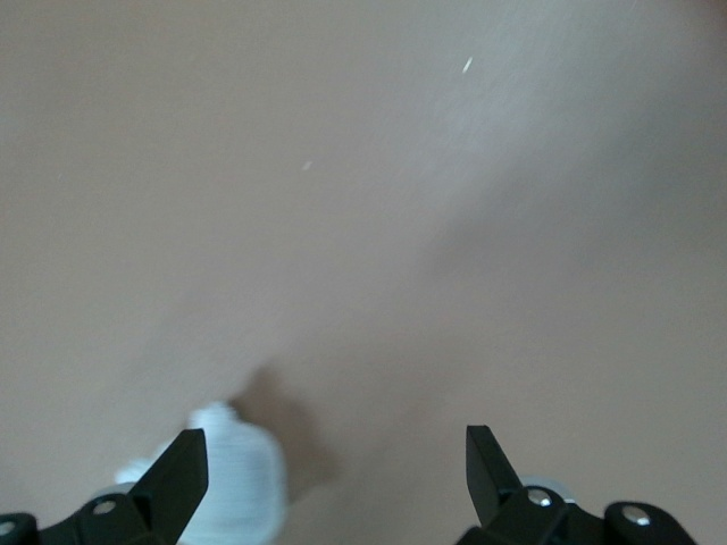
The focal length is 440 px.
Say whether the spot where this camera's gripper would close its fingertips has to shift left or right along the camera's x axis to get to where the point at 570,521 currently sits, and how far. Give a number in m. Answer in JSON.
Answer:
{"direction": "right", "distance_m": 0.057}

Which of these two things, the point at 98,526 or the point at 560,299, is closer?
the point at 98,526

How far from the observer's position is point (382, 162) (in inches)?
12.41

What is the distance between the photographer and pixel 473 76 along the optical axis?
0.306 meters

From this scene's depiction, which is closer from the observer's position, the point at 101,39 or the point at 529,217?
the point at 529,217

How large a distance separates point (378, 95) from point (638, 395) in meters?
0.280

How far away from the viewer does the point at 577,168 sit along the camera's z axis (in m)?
0.301

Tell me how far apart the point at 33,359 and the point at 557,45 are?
0.460 m

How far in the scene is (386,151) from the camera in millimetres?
315

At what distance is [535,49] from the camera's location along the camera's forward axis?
0.300 m

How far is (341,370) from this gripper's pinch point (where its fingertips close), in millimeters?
163

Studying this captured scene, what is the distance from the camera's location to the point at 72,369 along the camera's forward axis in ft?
1.137

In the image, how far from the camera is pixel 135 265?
0.337 meters

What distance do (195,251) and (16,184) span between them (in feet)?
0.516

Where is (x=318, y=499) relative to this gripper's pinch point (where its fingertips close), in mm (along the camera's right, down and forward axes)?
(-25, 111, 169)

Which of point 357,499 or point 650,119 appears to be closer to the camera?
point 650,119

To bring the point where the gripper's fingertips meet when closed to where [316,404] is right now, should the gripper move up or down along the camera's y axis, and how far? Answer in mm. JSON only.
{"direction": "down", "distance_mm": 38}

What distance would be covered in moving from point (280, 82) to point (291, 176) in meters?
0.069

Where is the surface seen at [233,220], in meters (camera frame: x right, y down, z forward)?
(-0.099, -0.040, 0.329)

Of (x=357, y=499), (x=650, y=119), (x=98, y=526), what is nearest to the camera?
(x=98, y=526)

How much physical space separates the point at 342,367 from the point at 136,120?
244mm

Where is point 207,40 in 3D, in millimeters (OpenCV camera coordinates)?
(-118, -174, 324)

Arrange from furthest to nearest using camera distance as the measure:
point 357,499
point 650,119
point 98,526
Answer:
point 357,499, point 650,119, point 98,526

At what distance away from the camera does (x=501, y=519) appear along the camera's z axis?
9.6cm

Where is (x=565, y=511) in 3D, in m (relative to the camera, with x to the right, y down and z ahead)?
(0.045, 0.054, 0.099)

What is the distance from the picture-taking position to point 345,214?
0.320 metres

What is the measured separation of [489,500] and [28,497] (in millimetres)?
406
